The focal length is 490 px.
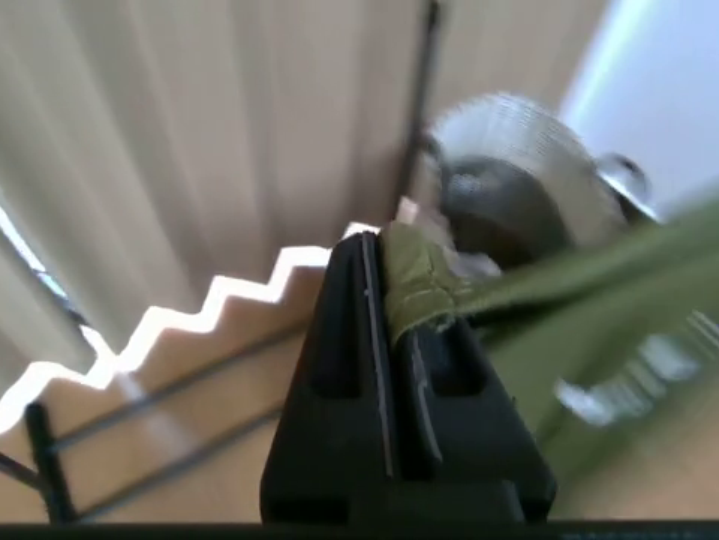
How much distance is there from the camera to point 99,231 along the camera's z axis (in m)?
0.819

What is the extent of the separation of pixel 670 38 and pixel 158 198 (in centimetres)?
115.9

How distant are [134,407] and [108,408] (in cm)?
5.3

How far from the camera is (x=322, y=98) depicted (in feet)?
2.863

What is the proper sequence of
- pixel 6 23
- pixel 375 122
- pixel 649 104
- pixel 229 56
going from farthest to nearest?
pixel 649 104
pixel 375 122
pixel 229 56
pixel 6 23

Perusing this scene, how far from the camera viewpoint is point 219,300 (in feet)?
3.720

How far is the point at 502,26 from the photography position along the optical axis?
99.3 cm

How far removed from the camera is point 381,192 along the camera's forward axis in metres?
1.165

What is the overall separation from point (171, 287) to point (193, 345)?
0.159m

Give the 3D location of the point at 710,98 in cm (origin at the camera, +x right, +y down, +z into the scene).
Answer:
(80.0, -39.2, 113.8)

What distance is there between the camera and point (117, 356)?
40.87 inches

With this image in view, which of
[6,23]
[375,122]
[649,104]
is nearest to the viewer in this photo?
[6,23]

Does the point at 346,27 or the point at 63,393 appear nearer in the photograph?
the point at 346,27

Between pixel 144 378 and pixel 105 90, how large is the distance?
62.9 cm

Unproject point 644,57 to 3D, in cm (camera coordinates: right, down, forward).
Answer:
(67.5, -50.3, 117.7)

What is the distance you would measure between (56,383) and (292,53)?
83.6 centimetres

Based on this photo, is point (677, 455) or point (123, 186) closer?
point (123, 186)

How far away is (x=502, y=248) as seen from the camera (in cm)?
117.4

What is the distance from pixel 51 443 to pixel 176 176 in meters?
0.599

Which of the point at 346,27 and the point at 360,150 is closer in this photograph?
the point at 346,27

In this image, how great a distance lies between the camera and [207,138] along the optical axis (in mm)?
800

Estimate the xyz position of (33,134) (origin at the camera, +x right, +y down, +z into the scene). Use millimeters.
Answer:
(-452, -188, 651)

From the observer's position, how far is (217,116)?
0.778 meters
